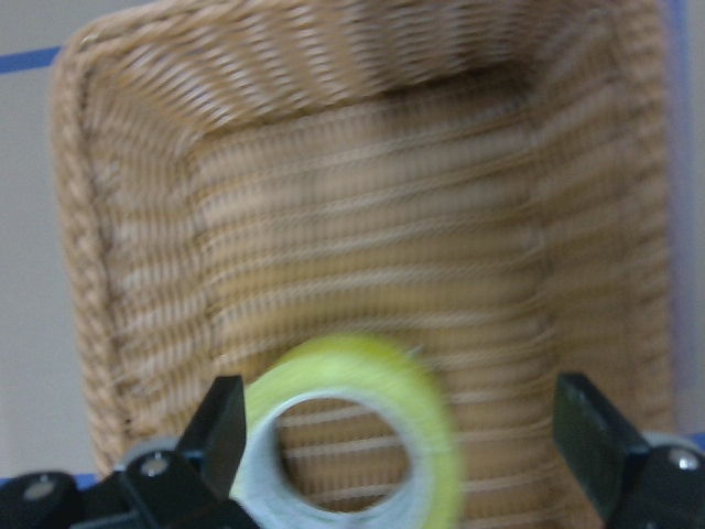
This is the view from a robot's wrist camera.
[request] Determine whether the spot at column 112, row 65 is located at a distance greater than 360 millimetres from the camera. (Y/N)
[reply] N
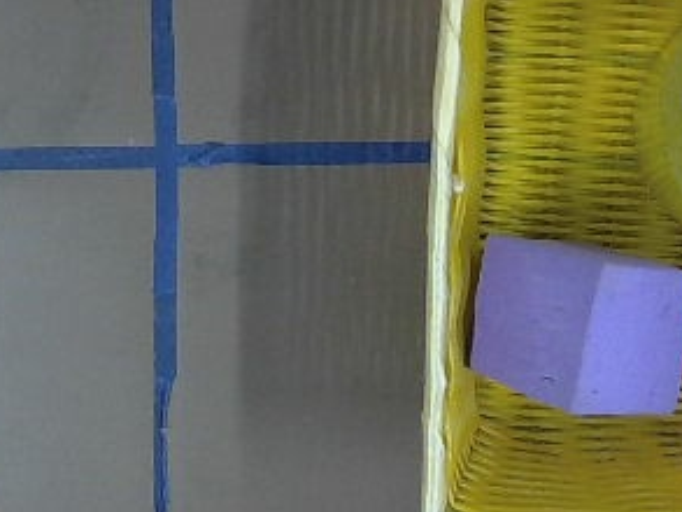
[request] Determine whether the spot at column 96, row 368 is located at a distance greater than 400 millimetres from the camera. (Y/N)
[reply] Y
